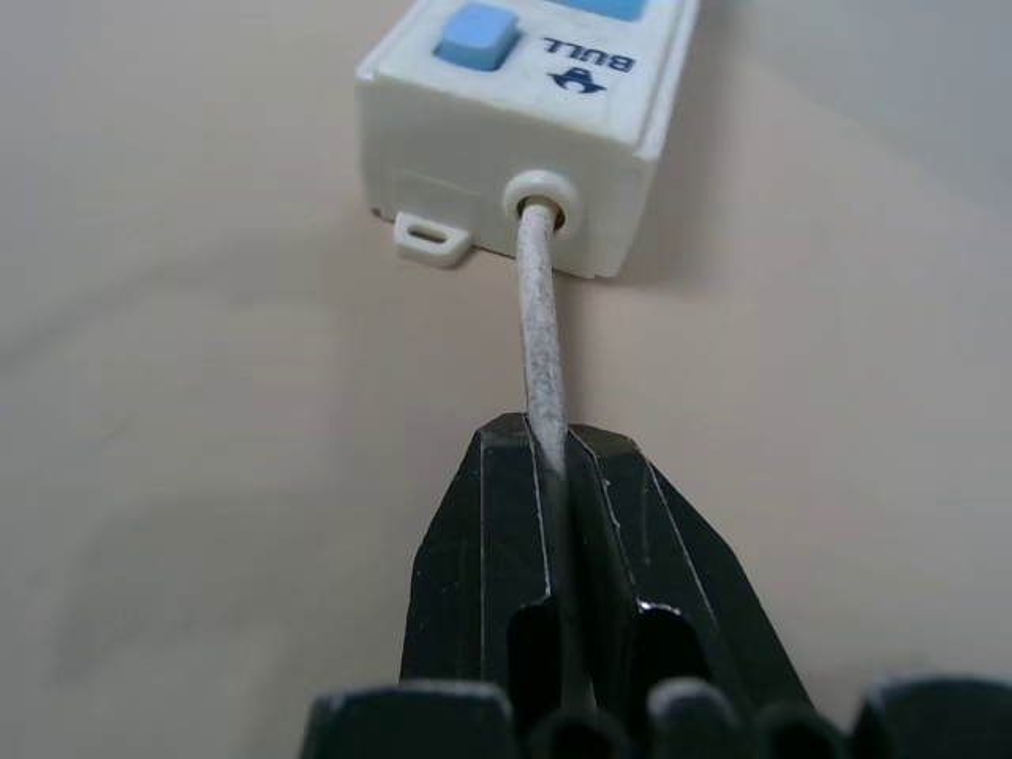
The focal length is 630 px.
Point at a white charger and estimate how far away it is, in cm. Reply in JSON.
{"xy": [497, 103], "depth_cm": 11.8}
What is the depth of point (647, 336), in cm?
14.1
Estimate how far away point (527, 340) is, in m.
0.102
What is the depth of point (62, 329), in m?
0.122
